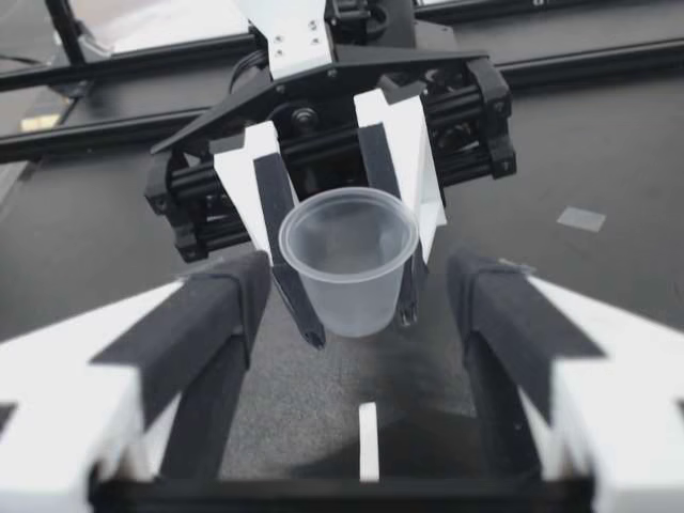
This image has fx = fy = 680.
[request] Out of the cup at [351, 257] and point [612, 224], which is closer in?
[reply] The cup at [351, 257].
[request] Depth reading at point [653, 44]? Roughly is fine.
[reply] Approximately 62 cm.
[request] How far is the cup at [351, 257] to point [540, 185]? Roughly is fine.
[reply] Approximately 33 cm.
[request] I want to know how far point [173, 70] is from the camera. Roughly is fine.
[reply] Approximately 78 cm.
[request] how far away is point [291, 64] from the camera in this shot
Roughly is fine.
[reply] Approximately 27 cm.
[request] Which is the closer of the two, point [540, 185] or point [470, 417]?
[reply] Point [470, 417].
